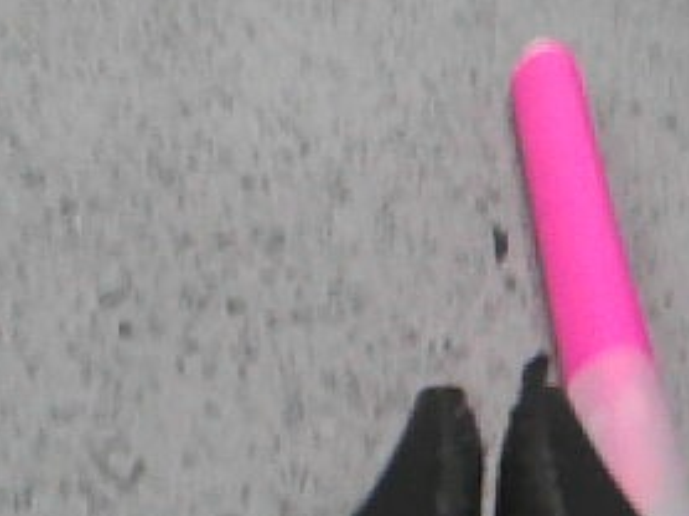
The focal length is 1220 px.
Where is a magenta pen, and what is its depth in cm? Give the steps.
Location: (598, 318)
Edge pixels: (554, 324), (638, 302)
Size in the image = sqrt((638 - 554)**2 + (324 - 302)**2) = 87 px
True size ~ 1.5 cm
Distance = focal length * true size / size in the image = 1220 * 1.5 / 87 = 21.0 cm
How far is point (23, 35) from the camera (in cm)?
26.2
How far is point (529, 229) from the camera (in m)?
0.235
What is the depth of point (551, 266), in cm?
21.8
